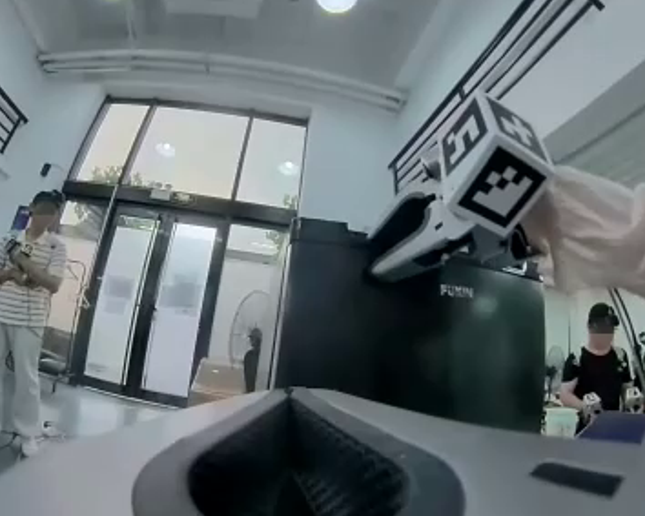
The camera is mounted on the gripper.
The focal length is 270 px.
> Tell me the distance between pixel <86, 350> and the fridge @ <438, 341>.
4.00 m
> Tell me the distance between pixel <75, 268> and pixel <113, 103>.
2.83 m
> Tell me the distance between pixel <133, 197> and pixel <511, 281>.
3.96 m
> Tell me the distance between pixel <350, 50> and pixel <425, 185>.
4.84 m
> Is the fridge @ <438, 341> in excess of 0.1 m from the lens? Answer yes or no.
yes
> quick q: pixel <511, 281> under 0.2 m from the cam? Answer yes or no.
no
